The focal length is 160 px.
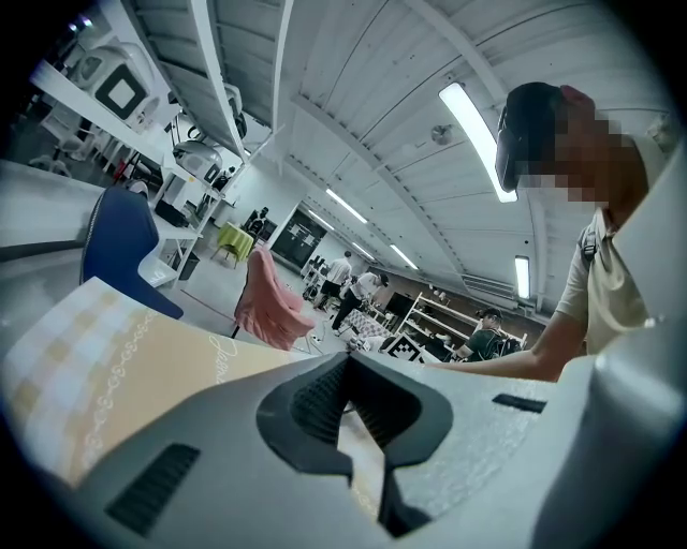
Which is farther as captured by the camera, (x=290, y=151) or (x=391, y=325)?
(x=391, y=325)

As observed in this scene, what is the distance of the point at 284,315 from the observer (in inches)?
44.30

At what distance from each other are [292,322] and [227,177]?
4627 millimetres

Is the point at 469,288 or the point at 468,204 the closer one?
the point at 468,204

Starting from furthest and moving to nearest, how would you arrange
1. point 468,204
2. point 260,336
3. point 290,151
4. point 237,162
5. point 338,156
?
point 237,162, point 290,151, point 338,156, point 468,204, point 260,336

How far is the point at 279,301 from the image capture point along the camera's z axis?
42.76 inches

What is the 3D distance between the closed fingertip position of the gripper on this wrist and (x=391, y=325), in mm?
5009

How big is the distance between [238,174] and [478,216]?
122.27 inches

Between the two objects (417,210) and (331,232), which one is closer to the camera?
(417,210)

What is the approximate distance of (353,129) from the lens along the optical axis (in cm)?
192.0

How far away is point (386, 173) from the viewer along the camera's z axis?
236.3cm

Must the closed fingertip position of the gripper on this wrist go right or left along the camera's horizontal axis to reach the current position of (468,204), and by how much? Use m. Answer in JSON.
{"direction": "right", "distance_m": 1.791}

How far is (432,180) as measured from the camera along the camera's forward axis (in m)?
2.026

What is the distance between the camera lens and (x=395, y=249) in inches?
174.31

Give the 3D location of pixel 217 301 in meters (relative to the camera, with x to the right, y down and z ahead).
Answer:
(-1.518, 0.336, 1.617)

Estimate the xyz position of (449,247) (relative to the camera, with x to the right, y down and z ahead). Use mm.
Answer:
(2313, -593, 3245)

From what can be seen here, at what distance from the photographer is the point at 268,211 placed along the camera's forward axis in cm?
440.9

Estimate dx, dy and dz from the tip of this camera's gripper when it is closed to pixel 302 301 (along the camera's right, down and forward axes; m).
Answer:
(-0.485, 0.258, 1.624)

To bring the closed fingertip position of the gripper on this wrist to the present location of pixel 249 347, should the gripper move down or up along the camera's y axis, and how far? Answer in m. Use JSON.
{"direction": "down", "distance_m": 0.123}

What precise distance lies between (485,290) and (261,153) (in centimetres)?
722.0

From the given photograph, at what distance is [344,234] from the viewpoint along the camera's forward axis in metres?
4.844

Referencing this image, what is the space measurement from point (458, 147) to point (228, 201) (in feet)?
17.777

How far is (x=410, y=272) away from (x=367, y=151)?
11.823 ft

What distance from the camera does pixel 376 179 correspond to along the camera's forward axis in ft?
9.073

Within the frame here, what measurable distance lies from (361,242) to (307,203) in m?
2.029

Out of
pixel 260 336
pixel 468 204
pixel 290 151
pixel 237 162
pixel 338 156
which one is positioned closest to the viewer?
pixel 260 336

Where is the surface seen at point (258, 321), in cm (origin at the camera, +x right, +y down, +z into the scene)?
(-65.1, 35.5, 109.9)
